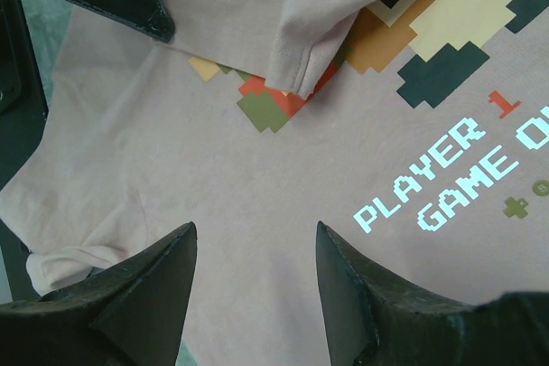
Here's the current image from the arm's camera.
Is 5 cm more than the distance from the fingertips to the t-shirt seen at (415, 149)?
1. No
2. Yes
1

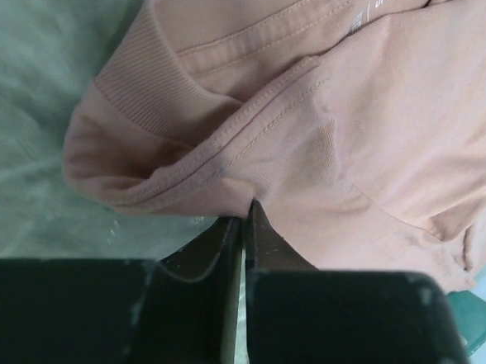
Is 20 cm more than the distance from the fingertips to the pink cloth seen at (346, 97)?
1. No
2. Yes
2

